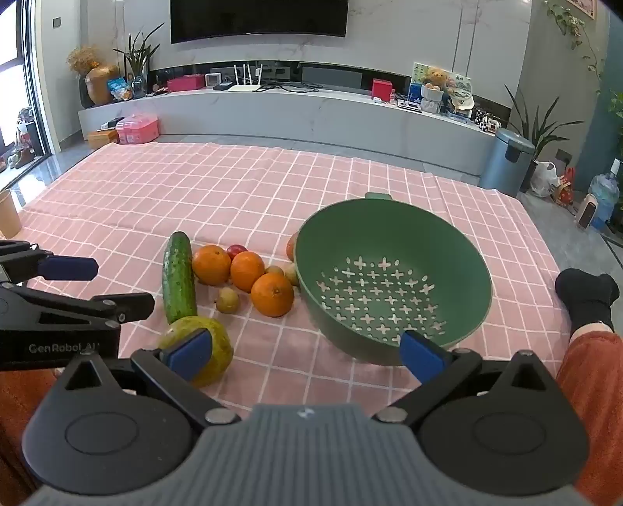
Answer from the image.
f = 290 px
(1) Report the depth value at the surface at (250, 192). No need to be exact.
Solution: Roughly 48 cm.
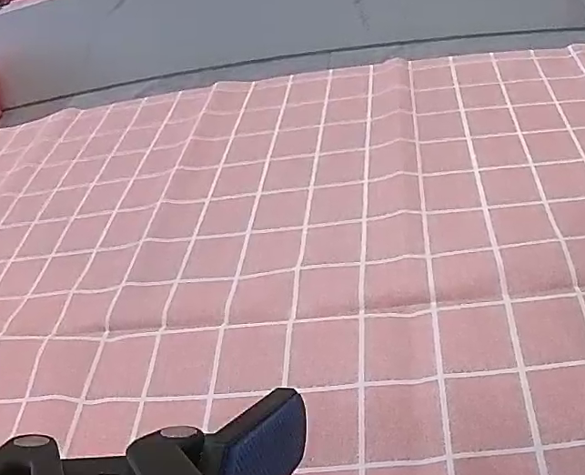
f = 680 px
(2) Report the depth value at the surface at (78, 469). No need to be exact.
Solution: Roughly 10 cm.
